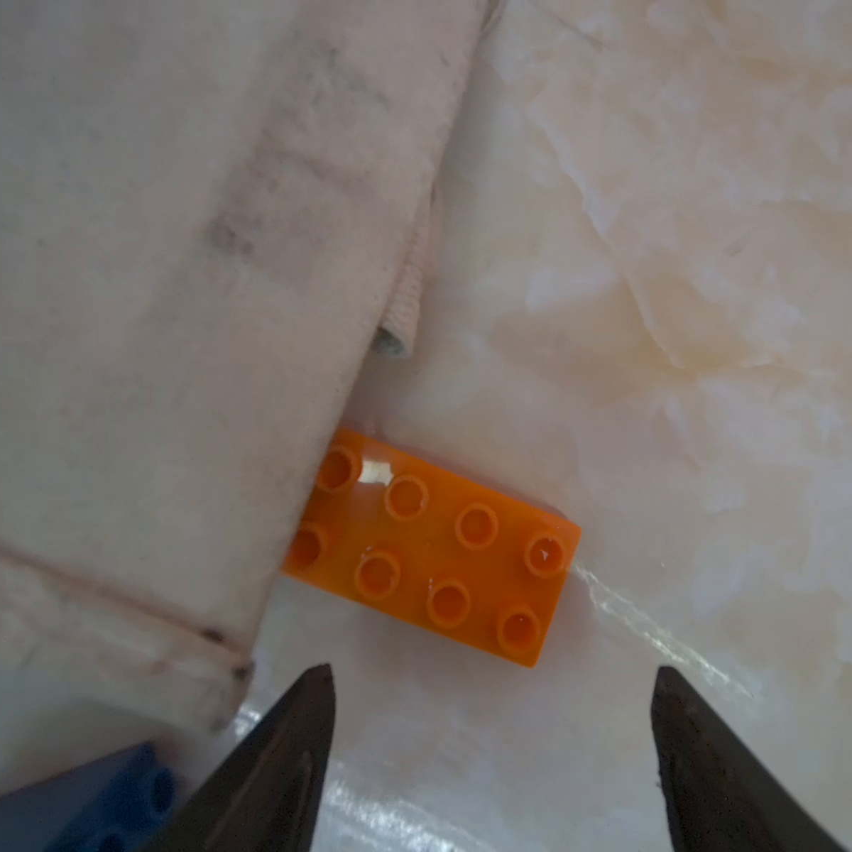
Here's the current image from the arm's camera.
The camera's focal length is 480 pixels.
- I want to know how far the blue plastic lego brick is from the camera. Reply in plain English.
- Around 3.6 in.
- The blue plastic lego brick is the target. How far do I shift sideways and vertically to align? Reply in plain English.
- The move is 3.0 in to the left and 0.6 in down.
